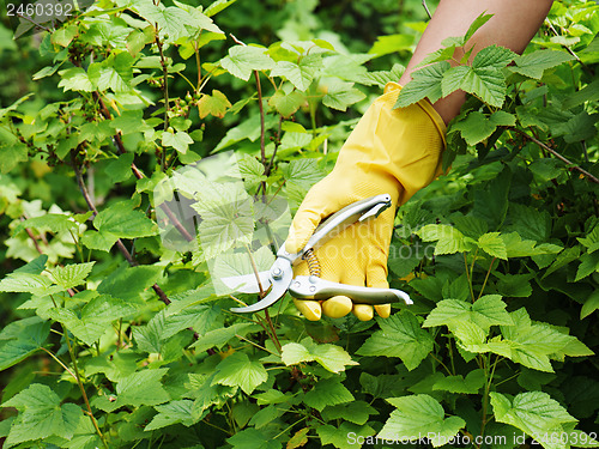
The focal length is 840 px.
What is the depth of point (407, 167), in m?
0.992
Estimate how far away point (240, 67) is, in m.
0.988
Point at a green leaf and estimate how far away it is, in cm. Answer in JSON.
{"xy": [470, 313], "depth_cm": 84.9}
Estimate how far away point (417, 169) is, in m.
0.995
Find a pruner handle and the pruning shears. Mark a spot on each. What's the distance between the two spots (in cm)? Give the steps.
Pruner handle: at (344, 290), depth ≈ 89.5 cm
Pruning shears: at (314, 280), depth ≈ 89.7 cm
Gap across the image ≈ 3.4 cm
Depth gap = 89.7 - 89.5 = 0.2 cm
Distance = √(gap across the image² + depth gap²) = √(3.4² + 0.2²) = 3.4 cm
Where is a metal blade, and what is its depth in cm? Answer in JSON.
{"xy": [276, 286], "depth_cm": 88.2}
